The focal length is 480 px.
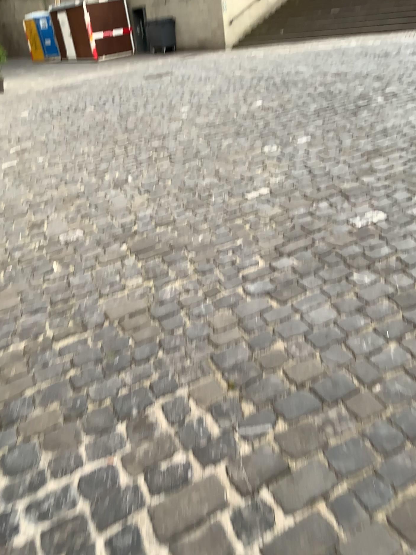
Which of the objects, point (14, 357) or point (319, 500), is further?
point (14, 357)

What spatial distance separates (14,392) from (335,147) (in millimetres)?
3461

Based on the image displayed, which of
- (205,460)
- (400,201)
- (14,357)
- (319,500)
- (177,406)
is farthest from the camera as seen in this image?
(400,201)

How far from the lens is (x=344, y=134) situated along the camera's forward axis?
15.3ft

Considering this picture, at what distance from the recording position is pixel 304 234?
2.91 meters

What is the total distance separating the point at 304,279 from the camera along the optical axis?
2.48m

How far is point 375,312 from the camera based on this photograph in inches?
84.8

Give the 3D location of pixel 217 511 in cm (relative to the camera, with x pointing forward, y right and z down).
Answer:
(146, 3, 72)

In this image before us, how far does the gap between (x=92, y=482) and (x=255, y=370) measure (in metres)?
0.75

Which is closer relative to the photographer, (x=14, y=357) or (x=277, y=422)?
(x=277, y=422)

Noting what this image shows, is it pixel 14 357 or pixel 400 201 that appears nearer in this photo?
pixel 14 357

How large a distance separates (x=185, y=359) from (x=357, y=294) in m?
0.88

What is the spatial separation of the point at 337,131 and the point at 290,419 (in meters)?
3.77

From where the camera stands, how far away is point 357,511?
1.38m

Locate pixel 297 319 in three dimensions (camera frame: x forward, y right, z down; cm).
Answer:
(221, 41, 19)

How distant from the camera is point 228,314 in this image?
2.32 m

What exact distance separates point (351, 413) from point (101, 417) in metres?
0.95

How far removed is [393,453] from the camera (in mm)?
1533

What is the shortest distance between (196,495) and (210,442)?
21cm

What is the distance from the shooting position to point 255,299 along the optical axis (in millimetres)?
2401

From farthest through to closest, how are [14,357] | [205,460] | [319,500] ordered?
[14,357] > [205,460] > [319,500]

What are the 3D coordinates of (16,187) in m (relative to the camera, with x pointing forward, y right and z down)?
(4.68, -1.88, -0.88)

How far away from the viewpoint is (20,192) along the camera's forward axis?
4536 mm
